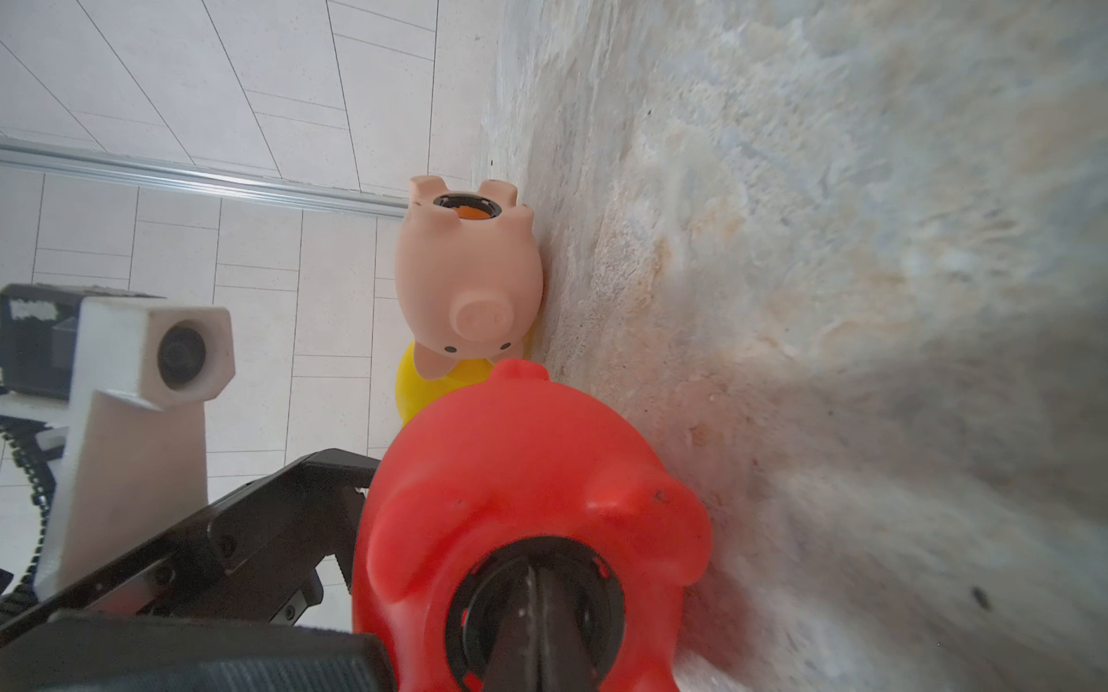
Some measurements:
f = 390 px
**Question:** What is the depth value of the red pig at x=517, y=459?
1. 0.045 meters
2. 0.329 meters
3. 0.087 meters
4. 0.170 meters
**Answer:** 3

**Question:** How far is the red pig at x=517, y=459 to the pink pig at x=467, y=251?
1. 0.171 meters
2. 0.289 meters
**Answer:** 1

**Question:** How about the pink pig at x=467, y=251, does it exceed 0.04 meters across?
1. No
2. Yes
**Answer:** 2

